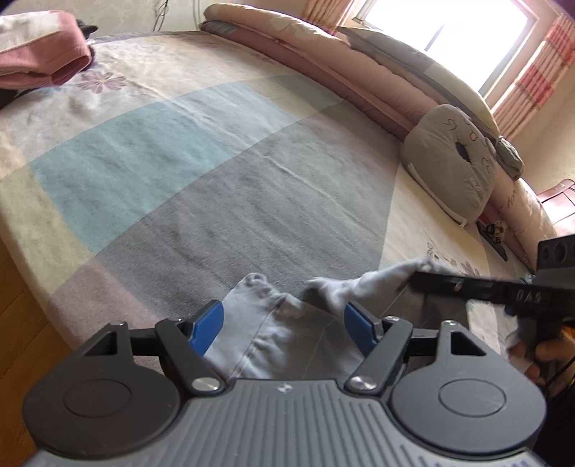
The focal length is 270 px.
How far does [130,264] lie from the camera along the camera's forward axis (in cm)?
20.0

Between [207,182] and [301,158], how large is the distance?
177 mm

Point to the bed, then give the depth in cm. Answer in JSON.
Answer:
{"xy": [201, 151], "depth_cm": 32.3}

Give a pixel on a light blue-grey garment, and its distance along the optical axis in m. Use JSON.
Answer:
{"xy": [284, 341], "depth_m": 0.215}

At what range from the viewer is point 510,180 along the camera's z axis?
2.232 feet

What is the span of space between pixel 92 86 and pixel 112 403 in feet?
1.657

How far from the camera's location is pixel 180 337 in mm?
84

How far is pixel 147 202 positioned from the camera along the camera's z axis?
24.2 cm

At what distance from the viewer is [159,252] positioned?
0.719 ft

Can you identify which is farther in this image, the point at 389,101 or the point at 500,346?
the point at 389,101

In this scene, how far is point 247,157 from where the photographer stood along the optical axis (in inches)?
13.90

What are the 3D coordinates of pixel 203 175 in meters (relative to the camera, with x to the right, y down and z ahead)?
(-0.095, -0.079, 0.298)

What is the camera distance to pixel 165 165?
0.281 metres

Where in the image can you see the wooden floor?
(14, 323)

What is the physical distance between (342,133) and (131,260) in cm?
53.0

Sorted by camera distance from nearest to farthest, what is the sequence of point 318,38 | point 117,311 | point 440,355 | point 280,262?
1. point 440,355
2. point 117,311
3. point 280,262
4. point 318,38

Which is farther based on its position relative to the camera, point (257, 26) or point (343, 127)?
point (257, 26)

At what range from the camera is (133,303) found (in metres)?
0.183

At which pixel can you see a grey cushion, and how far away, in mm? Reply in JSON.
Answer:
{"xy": [453, 172], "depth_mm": 578}

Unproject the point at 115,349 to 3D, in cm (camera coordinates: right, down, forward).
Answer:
(-6.2, 3.9, 7.8)

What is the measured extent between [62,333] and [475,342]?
249 mm
